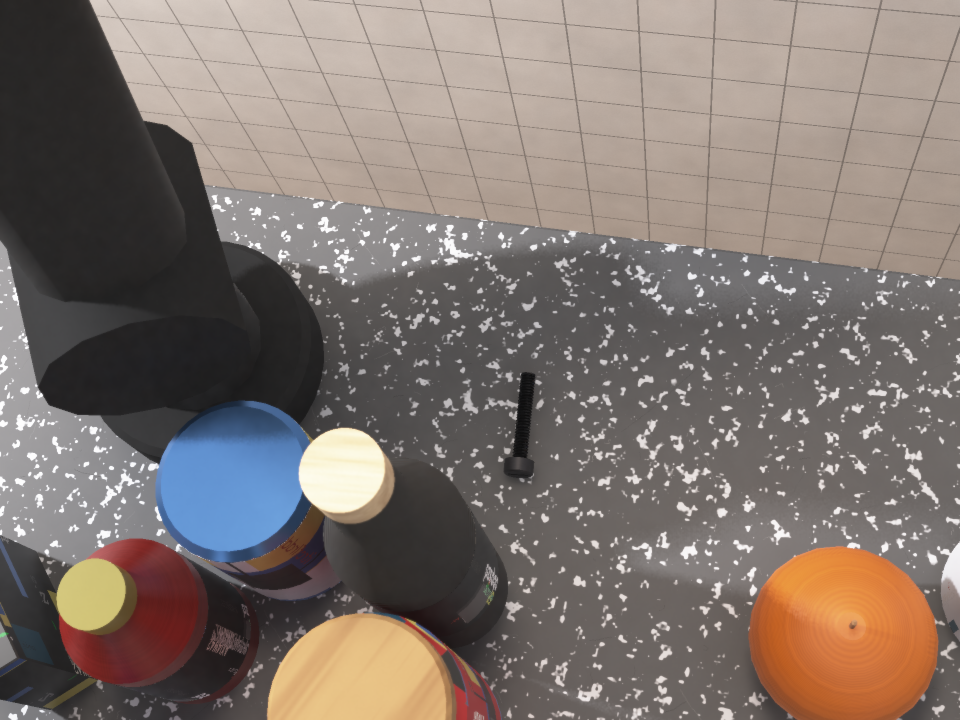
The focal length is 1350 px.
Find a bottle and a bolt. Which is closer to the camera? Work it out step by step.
Bottle: pixel (404, 537), depth ≈ 51.0 cm
Bolt: pixel (522, 431), depth ≈ 69.0 cm
Compare the depths: 51.0 < 69.0
Answer: bottle
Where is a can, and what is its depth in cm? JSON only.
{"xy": [246, 500], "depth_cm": 59.3}
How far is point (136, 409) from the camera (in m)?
0.630
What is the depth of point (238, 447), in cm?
60.2
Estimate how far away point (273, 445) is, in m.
0.600
